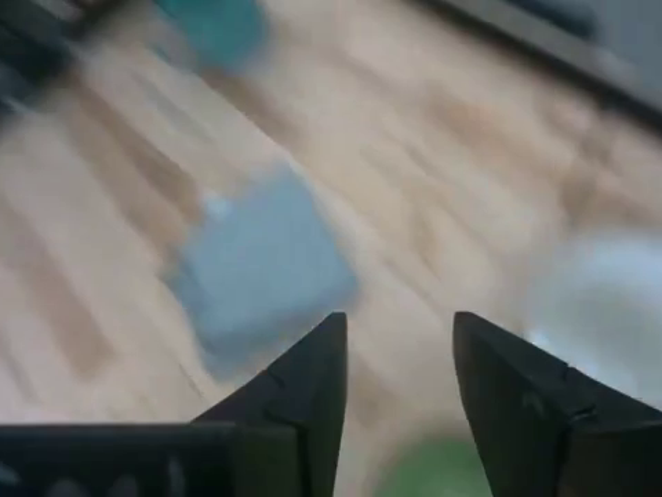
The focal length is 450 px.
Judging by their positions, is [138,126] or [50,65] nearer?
[138,126]

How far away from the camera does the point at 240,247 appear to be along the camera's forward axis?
1.443 ft

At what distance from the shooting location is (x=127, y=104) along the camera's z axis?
584 mm

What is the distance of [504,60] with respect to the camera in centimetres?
45.3

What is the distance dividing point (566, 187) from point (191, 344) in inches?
14.77

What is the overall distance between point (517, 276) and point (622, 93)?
0.196m

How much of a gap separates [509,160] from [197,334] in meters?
0.336

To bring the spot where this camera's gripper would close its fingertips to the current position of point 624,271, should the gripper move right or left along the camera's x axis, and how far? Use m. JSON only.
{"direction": "right", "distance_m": 0.193}

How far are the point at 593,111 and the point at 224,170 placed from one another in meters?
0.378

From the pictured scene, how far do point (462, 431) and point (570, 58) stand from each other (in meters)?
0.355

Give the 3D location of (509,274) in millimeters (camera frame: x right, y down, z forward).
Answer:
(152, 22, 373)

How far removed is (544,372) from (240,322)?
334mm

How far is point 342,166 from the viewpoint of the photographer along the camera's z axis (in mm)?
461

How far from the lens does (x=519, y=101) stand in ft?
1.415

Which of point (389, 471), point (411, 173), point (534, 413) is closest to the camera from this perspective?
point (534, 413)

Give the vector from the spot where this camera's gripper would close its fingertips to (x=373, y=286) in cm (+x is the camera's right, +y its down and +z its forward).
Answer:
(2.2, 1.5, 29.6)

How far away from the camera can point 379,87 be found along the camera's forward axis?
484 mm

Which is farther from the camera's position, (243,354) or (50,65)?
(50,65)

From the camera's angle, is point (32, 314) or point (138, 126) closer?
point (32, 314)

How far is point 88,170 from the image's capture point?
22.07 inches

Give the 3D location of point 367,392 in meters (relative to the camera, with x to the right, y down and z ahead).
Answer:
(0.031, 0.120, 0.371)

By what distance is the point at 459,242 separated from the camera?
1.299 ft

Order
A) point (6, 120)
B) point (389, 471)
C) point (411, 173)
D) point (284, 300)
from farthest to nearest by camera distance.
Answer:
point (6, 120), point (411, 173), point (284, 300), point (389, 471)

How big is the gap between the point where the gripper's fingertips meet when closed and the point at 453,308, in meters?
0.284

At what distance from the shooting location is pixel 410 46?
0.493 meters

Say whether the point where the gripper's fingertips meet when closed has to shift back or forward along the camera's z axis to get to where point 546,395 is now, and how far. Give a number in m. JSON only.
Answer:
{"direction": "back", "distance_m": 0.046}

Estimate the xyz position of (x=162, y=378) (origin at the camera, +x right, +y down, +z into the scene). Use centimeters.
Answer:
(-15.8, 12.3, 42.9)
